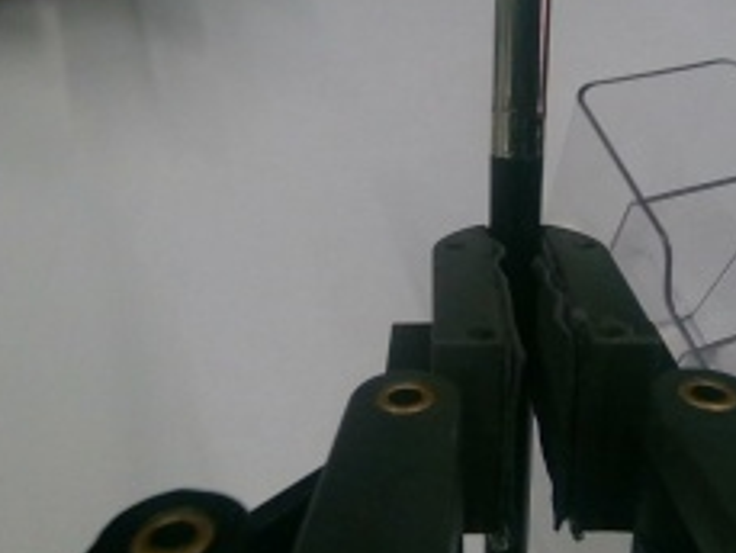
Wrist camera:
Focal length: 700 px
slim black-and-silver pen visible: Yes.
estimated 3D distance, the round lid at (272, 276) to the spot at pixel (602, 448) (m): Round lid not found.
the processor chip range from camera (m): Processor chip not visible.
